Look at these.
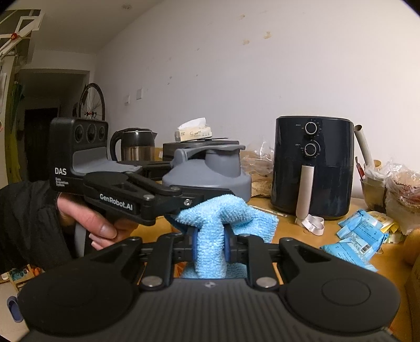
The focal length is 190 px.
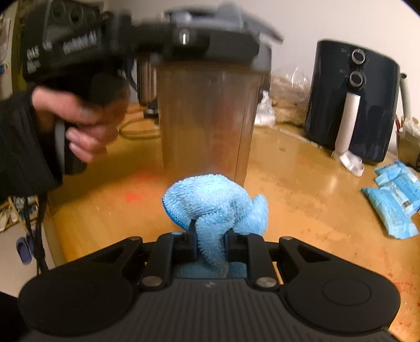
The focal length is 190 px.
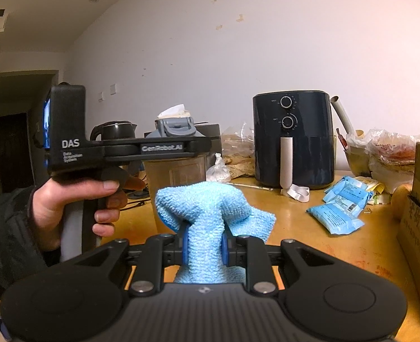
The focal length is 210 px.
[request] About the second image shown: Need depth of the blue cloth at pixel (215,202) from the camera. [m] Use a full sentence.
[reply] The estimated depth of the blue cloth at pixel (215,202) from the camera is 0.119 m.
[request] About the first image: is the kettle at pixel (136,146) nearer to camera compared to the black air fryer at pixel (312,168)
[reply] no
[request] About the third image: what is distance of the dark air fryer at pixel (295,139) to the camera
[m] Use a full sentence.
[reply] By my estimate, the dark air fryer at pixel (295,139) is 0.546 m from the camera.
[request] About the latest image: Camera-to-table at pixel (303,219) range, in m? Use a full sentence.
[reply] The estimated depth of the table at pixel (303,219) from the camera is 0.393 m.
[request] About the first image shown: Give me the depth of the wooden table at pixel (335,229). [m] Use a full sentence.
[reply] The picture puts the wooden table at pixel (335,229) at a depth of 0.429 m.
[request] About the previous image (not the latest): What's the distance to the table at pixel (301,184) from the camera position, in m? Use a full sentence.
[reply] Seen from the camera, the table at pixel (301,184) lies at a depth of 0.289 m.
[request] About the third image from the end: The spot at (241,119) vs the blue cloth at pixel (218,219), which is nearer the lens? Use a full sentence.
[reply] From the camera's viewpoint, the closer of the spot at (241,119) and the blue cloth at pixel (218,219) is the blue cloth at pixel (218,219).
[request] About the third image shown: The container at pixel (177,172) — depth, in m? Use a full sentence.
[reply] In camera coordinates, the container at pixel (177,172) has a depth of 0.254 m.
